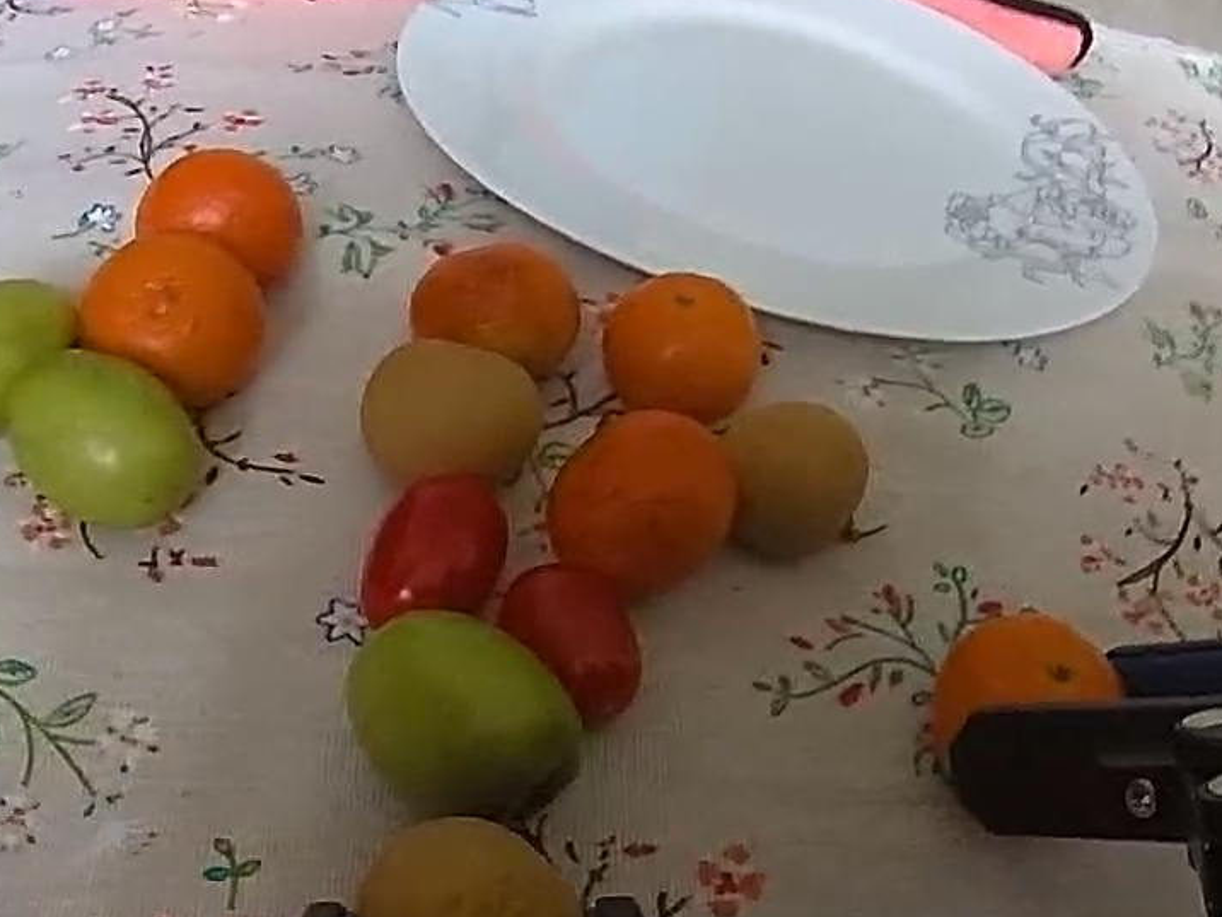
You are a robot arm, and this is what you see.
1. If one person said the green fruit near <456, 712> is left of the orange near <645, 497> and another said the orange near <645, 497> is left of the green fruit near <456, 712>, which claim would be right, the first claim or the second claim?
the first claim
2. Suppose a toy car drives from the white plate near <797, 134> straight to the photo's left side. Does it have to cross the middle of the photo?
yes
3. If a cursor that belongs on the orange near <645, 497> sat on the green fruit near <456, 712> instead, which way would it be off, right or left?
left
